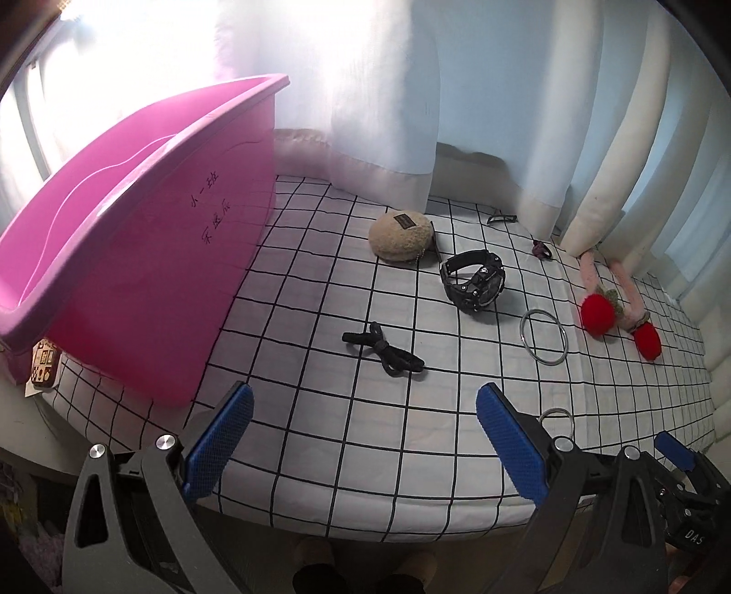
Guess how far the magenta plastic tub @ x=137, y=256 is from the lens.

113 millimeters

If you stretched a string from the point at x=277, y=359 straight to the magenta plastic tub @ x=137, y=256, how long would it be?

157 millimeters

Need depth of the point at x=515, y=470 from the camera.

69 millimeters

Is the point at x=470, y=407 nearer to the camera than the point at x=499, y=124, or the other way round?

the point at x=470, y=407

What's the distance to the point at x=362, y=501 from the camera position?

179 millimeters

Need depth of the point at x=411, y=144 from the camera.

293 millimeters

